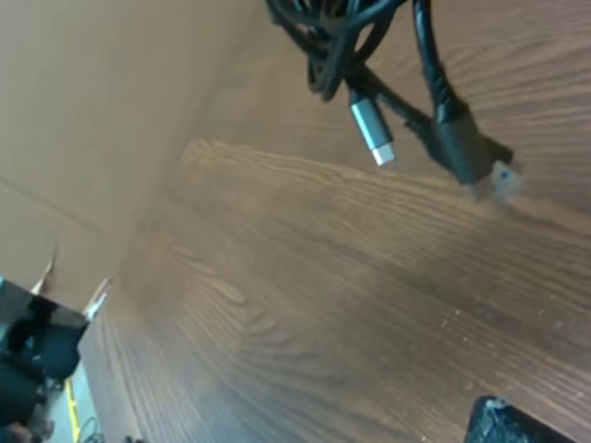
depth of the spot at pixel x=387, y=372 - 38.9 cm
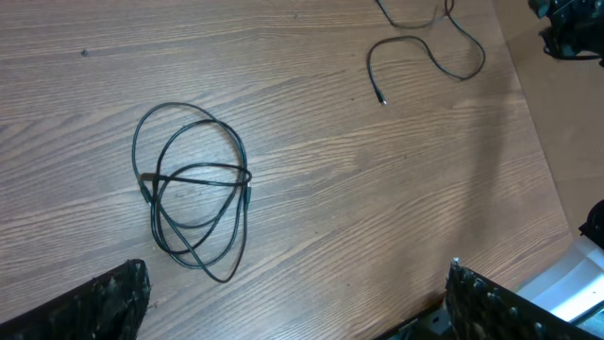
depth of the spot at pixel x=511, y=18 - 76.8 cm
